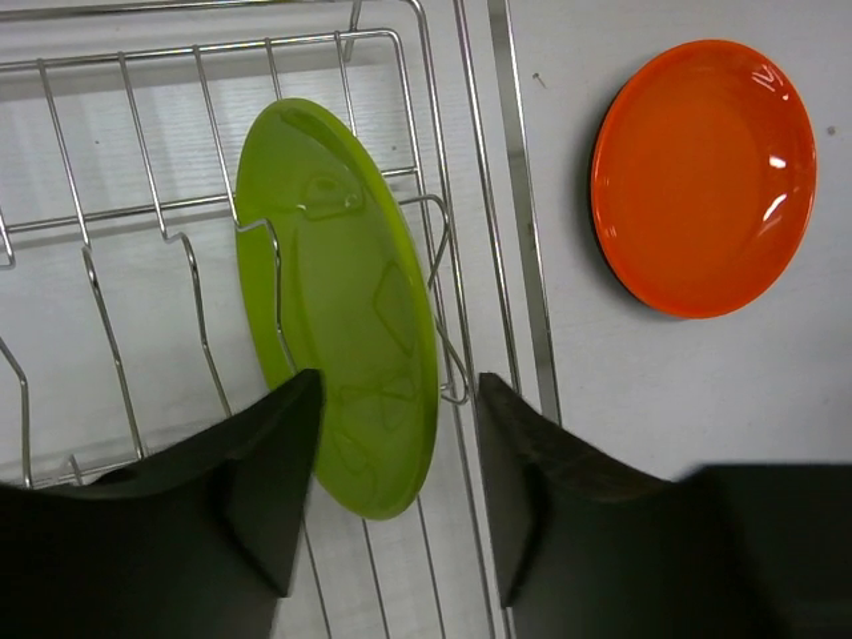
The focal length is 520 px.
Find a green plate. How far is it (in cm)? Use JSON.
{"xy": [382, 326], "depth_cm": 15.3}
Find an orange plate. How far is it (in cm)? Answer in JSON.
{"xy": [706, 163], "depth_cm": 30.2}
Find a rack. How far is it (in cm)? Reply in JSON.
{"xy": [457, 386], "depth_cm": 29.5}
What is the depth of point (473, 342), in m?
0.293
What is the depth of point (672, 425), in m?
0.332
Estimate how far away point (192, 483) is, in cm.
7.0
